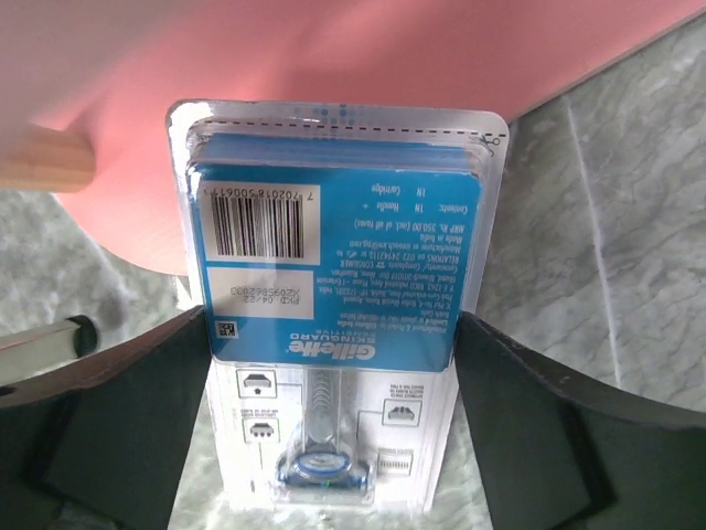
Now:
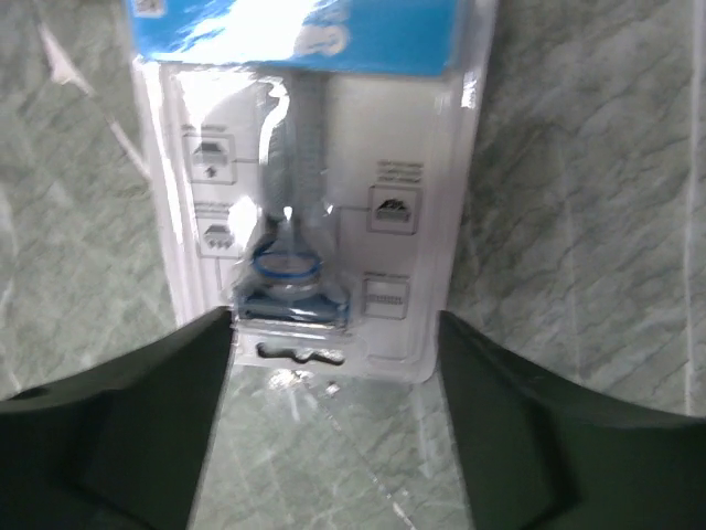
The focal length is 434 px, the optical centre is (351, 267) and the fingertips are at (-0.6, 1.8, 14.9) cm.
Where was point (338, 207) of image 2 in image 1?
[358, 411]
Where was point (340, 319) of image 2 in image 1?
[362, 488]
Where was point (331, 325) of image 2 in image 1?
[355, 493]
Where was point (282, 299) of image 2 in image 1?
[318, 483]
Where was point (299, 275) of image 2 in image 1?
[333, 469]
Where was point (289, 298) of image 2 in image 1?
[323, 481]
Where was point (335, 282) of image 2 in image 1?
[359, 467]
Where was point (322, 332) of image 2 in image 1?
[348, 499]
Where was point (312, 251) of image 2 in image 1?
[343, 453]
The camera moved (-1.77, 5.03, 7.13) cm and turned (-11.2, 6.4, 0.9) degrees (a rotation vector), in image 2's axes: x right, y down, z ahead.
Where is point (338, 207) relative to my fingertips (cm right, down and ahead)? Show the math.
In image 1: (358, 411)
Lens distortion: small
With the camera's turn undone = (358, 411) rotated by (11.2, -6.4, -0.9) degrees = (312, 322)
Parallax in y = 322 - 207 = 115 px
Pixels from centre = 322 - 267 = 55 px
Depth = (focal length · move down - pixels from centre · move ahead) / parallax = (434 · 5.03 - 55 · 7.13) / 115 = (2183.02 - 392.15) / 115 = 1790.87 / 115 = 15.6 cm
Right of the camera = (x - centre x) · depth / focal length = (338 - 351) · 15.6 / 434 = -0.5 cm
Down from the camera = (y - centre y) · depth / focal length = (207 - 267) · 15.6 / 434 = -2.2 cm
Offset = (right, down, depth) - fingertips = (-0.5, -2.2, 15.6) - (-0.6, 1.8, 14.9) = (0.1, -4.0, 0.7) cm
Is that point where the fingertips would close? no
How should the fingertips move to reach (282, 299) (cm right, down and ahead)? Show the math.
In image 1: (318, 483)
Lens distortion: small
With the camera's turn undone = (318, 483) rotated by (11.2, -6.4, -0.9) degrees = (275, 388)
Parallax in y = 388 - 299 = 89 px
Pixels from centre = 388 - 267 = 121 px
Depth = (focal length · move down - pixels from centre · move ahead) / parallax = (434 · 5.03 - 121 · 7.13) / 89 = (2183.02 - 862.73) / 89 = 1320.29 / 89 = 14.8 cm
Right of the camera = (x - centre x) · depth / focal length = (282 - 351) · 14.8 / 434 = -2.4 cm
Down from the camera = (y - centre y) · depth / focal length = (299 - 267) · 14.8 / 434 = 1.1 cm
Offset = (right, down, depth) - fingertips = (-2.4, 1.1, 14.8) - (-0.6, 1.8, 14.9) = (-1.8, -0.7, -0.1) cm
Is that point where the fingertips would close? yes
